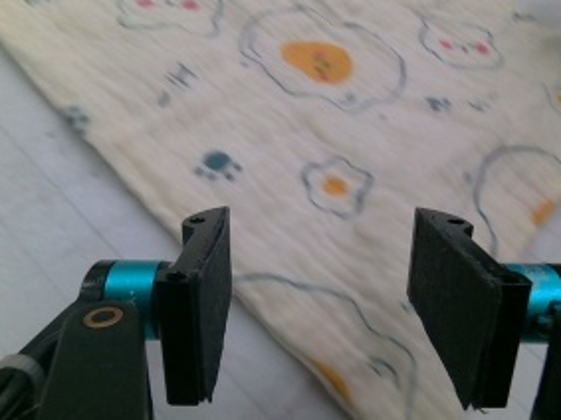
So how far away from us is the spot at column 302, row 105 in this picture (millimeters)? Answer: 199
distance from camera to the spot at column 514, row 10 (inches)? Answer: 12.3
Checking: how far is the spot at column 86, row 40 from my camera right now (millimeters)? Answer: 195
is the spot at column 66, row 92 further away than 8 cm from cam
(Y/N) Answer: Y
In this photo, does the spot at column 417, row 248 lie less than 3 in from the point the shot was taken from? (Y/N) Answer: N
